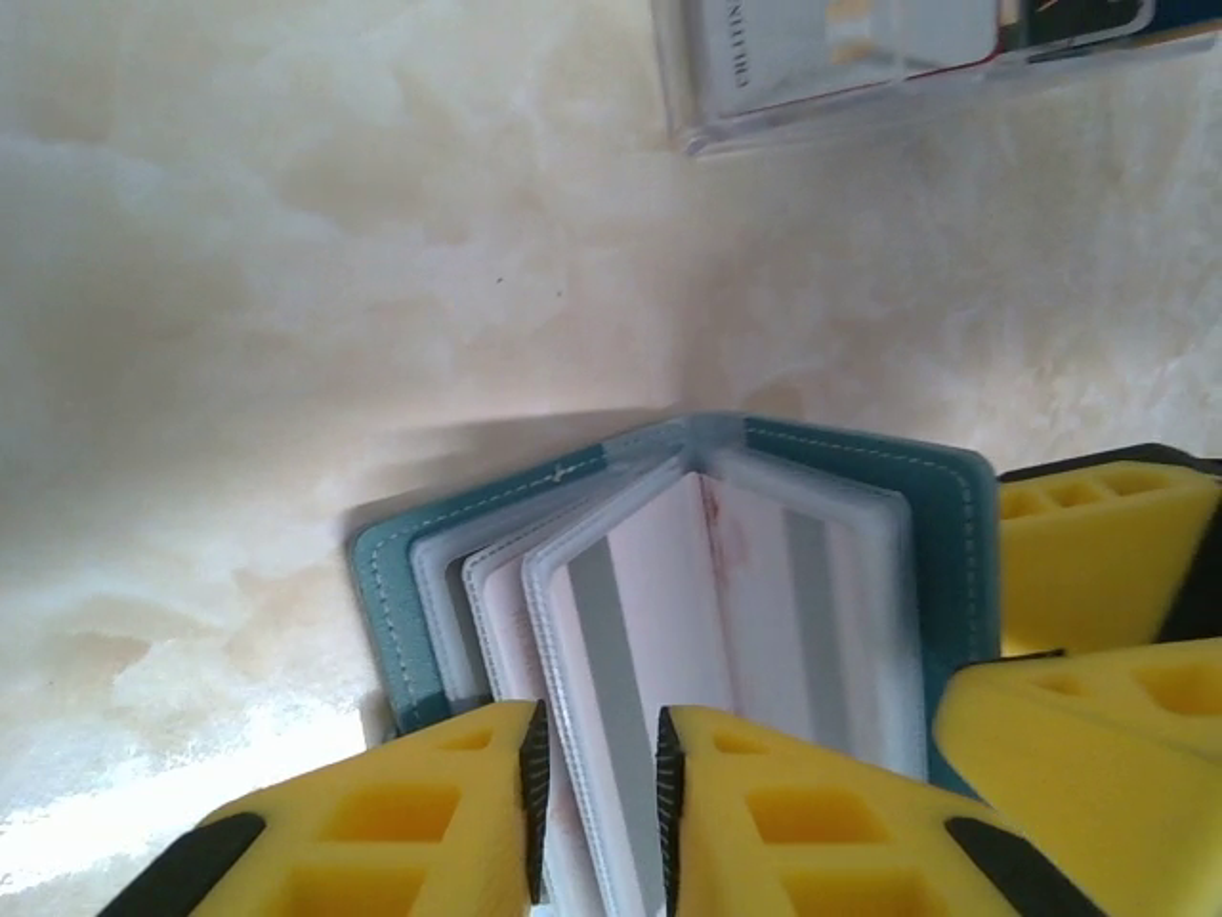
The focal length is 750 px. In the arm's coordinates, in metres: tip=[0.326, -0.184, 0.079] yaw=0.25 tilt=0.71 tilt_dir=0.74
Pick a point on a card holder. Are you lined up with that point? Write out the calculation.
Card holder: at (440, 574)
Going straight down, the gripper lands at: (421, 615)
Error right in the picture ≈ 0.004 m
Error up in the picture ≈ 0.007 m
Picture right, in the arm's axes = (cos(yaw), sin(yaw)) = (cos(0.25), sin(0.25)) = (0.969, 0.247)
Picture up, in the arm's axes = (-sin(yaw), cos(yaw)) = (-0.247, 0.969)
Move = error right × picture right + error up × picture up = 0.004 × (0.969, 0.247) + 0.007 × (-0.247, 0.969) = (0.002, 0.008) m
New position = tip + move = (0.326, -0.184) + (0.002, 0.008) = (0.328, -0.176) m
Length of the move = √(0.002² + 0.008²) = 0.008 m
Lined up (within 0.02 m)? 0.008 < 0.02, so yes
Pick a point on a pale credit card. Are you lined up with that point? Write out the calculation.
Pale credit card: at (669, 593)
Going straight down, the gripper lands at: (421, 615)
Error right in the picture ≈ 0.052 m
Error up in the picture ≈ -0.003 m
Picture right, in the arm's axes = (cos(yaw), sin(yaw)) = (cos(0.25), sin(0.25)) = (0.969, 0.247)
Picture up, in the arm's axes = (-sin(yaw), cos(yaw)) = (-0.247, 0.969)
Move = error right × picture right + error up × picture up = 0.052 × (0.969, 0.247) + (-0.003) × (-0.247, 0.969) = (0.051, 0.010) m
New position = tip + move = (0.326, -0.184) + (0.051, 0.010) = (0.377, -0.174) m
Length of the move = √(0.051² + 0.010²) = 0.052 m
Lined up (within 0.02 m)? 0.052 ≥ 0.02, so no
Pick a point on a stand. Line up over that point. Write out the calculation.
Stand: at (879, 86)
Going straight down, the gripper lands at: (421, 615)
Error right in the picture ≈ 0.088 m
Error up in the picture ≈ 0.101 m
Picture right, in the arm's axes = (cos(yaw), sin(yaw)) = (cos(0.25), sin(0.25)) = (0.969, 0.247)
Picture up, in the arm's axes = (-sin(yaw), cos(yaw)) = (-0.247, 0.969)
Move = error right × picture right + error up × picture up = 0.088 × (0.969, 0.247) + 0.101 × (-0.247, 0.969) = (0.060, 0.120) m
New position = tip + move = (0.326, -0.184) + (0.060, 0.120) = (0.386, -0.064) m
Length of the move = √(0.060² + 0.120²) = 0.134 m
Lined up before the move (within 0.02 m)? 0.134 ≥ 0.02, so no
